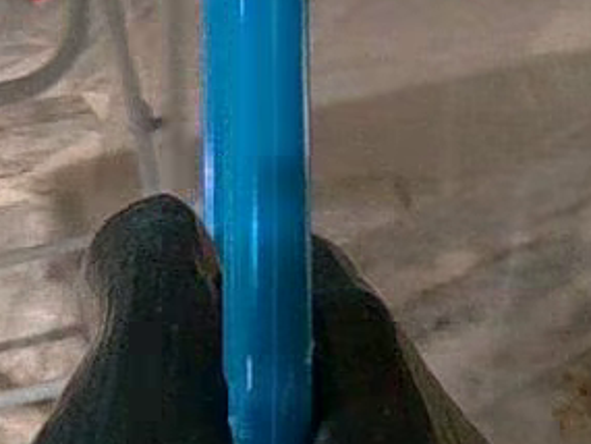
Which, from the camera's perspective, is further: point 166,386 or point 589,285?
point 589,285

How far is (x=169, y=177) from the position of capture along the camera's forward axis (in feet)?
2.69

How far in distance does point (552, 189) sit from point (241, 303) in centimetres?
126.4

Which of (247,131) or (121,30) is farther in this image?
(121,30)

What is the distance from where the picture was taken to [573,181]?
4.220 ft

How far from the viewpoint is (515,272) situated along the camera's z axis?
1.14 metres

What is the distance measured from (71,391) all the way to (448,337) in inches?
39.91

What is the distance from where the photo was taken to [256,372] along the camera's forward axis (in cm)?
6.3

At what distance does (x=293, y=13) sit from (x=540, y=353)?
1.02 metres

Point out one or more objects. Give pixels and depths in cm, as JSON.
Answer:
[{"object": "blue bar", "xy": [256, 69], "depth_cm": 6.8}]

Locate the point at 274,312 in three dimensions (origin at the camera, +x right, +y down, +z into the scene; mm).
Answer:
(-2, 7, 64)

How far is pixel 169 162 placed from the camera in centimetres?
81.7

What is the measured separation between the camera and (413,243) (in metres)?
1.18

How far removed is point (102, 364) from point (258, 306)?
0.043 ft

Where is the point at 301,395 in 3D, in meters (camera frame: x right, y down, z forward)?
(0.000, 0.013, 0.064)

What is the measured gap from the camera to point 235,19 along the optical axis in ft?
0.23

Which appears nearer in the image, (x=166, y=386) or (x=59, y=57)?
(x=166, y=386)

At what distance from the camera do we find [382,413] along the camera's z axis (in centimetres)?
6.4
